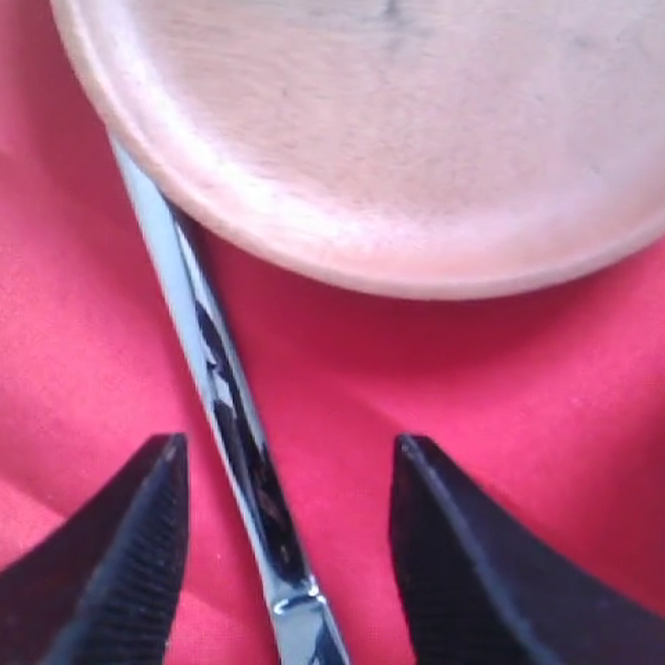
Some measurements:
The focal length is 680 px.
**Which way is the cloth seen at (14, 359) from the hand, and how far along each of the hand's axes?
A. 5.8 cm left, then 1.1 cm up, then 2.7 cm forward
B. 5.8 cm right, then 1.1 cm up, then 2.7 cm forward**
A

